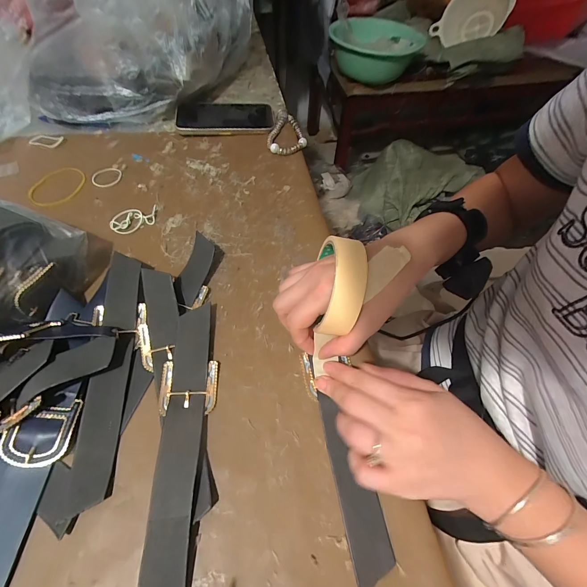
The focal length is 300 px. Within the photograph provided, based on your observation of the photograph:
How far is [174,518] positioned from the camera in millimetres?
210

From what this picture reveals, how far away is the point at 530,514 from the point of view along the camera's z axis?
20.7cm

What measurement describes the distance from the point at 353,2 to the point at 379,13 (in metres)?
0.12

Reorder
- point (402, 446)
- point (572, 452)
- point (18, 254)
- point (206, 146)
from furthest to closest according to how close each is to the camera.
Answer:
1. point (206, 146)
2. point (18, 254)
3. point (572, 452)
4. point (402, 446)

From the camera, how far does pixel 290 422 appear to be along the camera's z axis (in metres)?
0.26

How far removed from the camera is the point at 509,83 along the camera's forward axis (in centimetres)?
117.8

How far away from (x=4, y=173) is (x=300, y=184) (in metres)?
0.42

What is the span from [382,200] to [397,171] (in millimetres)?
123

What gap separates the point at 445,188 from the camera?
111.9 centimetres

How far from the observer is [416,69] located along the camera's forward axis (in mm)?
1025

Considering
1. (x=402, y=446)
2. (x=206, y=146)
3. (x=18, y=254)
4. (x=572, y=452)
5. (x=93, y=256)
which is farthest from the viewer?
(x=206, y=146)

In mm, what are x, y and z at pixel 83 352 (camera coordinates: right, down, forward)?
(-185, 52, 262)

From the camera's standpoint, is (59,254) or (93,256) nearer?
(59,254)

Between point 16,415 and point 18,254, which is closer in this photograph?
point 16,415

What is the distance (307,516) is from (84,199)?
1.470ft

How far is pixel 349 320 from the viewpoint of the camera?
0.796 feet

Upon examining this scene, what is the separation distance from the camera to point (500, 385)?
0.964ft

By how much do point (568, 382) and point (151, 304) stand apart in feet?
1.21

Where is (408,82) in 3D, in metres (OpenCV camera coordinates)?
(0.409, -0.750, 1.059)

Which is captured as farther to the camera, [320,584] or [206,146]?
[206,146]

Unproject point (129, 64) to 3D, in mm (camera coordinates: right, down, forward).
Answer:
(-235, -329, 427)

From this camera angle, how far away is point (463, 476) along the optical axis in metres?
0.21

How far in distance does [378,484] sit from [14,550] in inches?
10.12
